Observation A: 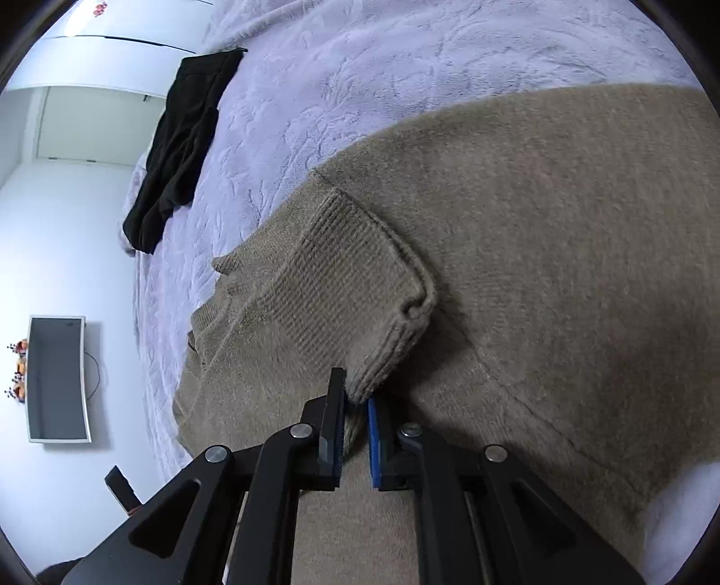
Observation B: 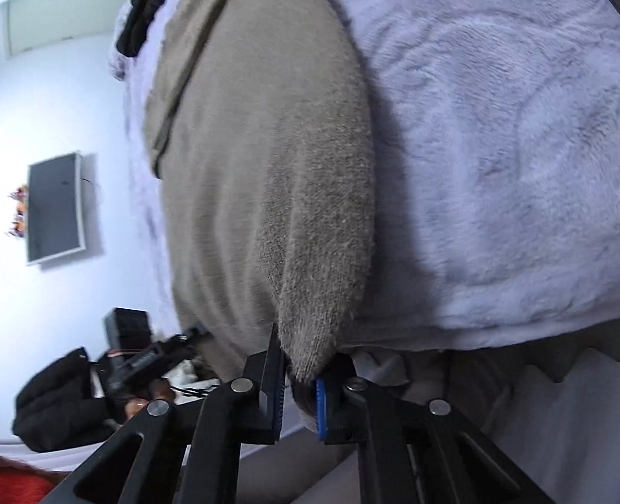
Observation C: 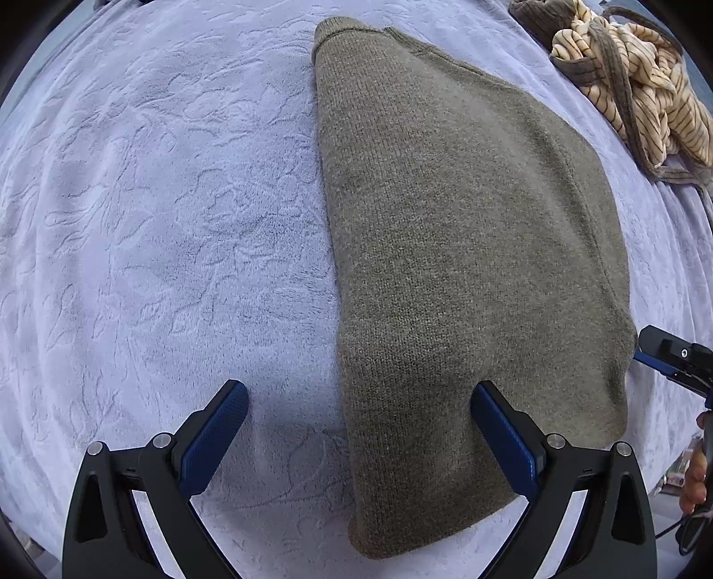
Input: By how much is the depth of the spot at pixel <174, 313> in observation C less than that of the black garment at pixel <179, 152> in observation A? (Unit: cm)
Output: 27.7 centimetres
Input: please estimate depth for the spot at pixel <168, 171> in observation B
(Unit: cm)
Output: 36.3 centimetres
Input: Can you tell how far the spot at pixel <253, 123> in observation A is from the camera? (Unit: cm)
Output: 21.3 centimetres
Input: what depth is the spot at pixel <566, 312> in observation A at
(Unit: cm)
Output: 7.0 centimetres
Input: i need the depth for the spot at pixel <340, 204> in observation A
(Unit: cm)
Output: 12.1 centimetres
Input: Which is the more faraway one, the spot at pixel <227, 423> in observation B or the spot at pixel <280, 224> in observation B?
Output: the spot at pixel <280, 224> in observation B
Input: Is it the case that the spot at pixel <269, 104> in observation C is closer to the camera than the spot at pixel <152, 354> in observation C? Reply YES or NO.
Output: NO
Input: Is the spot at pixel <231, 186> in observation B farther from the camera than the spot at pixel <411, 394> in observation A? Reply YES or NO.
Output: YES
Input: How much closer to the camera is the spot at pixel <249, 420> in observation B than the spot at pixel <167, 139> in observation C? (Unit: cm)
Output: 4.3 centimetres
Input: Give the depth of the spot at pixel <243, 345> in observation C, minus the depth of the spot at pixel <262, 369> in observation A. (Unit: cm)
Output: -5.1 centimetres
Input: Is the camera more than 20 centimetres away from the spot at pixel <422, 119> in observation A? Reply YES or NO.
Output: NO
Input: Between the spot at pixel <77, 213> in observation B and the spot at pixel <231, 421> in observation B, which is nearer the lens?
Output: the spot at pixel <231, 421> in observation B
